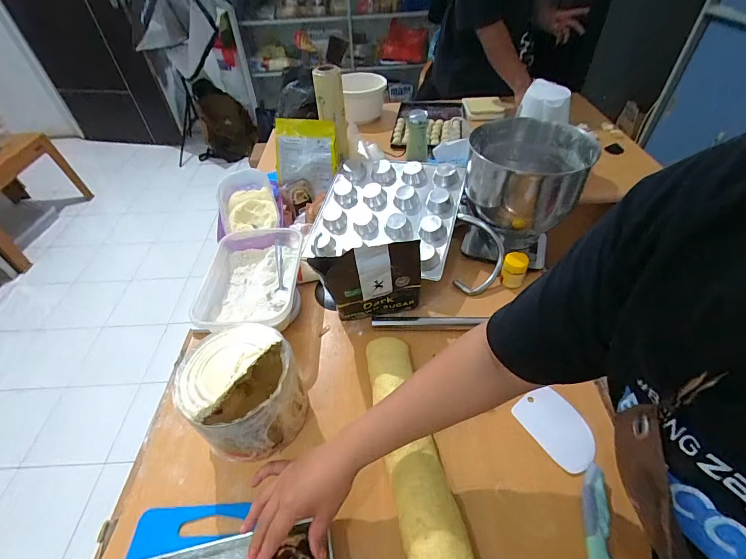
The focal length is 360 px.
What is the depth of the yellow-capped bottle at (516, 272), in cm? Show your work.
Edges: (519, 251), (509, 288)
Actual size ~ 7.6 cm
Size in the image = sqrt((519 - 509)**2 + (288 - 251)**2) = 38 px
Distance from the camera = focal length * actual size / size in the image = 360 * 7.6 / 38 = 72.0 cm
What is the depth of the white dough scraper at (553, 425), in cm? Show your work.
Edges: (527, 393), (591, 464)
Actual size ~ 13.7 cm
Size in the image = sqrt((591 - 527)**2 + (464 - 393)**2) = 96 px
Distance from the camera = focal length * actual size / size in the image = 360 * 13.7 / 96 = 51.4 cm
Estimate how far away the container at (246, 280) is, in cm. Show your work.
Edges: (190, 310), (299, 310)
Actual size ~ 21.1 cm
Size in the image = 299 - 190 = 109 px
Distance from the camera = focal length * actual size / size in the image = 360 * 21.1 / 109 = 69.7 cm
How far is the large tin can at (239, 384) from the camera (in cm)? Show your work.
Edges: (244, 323), (244, 461)
Actual size ~ 20.3 cm
Size in the image = 461 - 323 = 138 px
Distance from the camera = focal length * actual size / size in the image = 360 * 20.3 / 138 = 53.0 cm
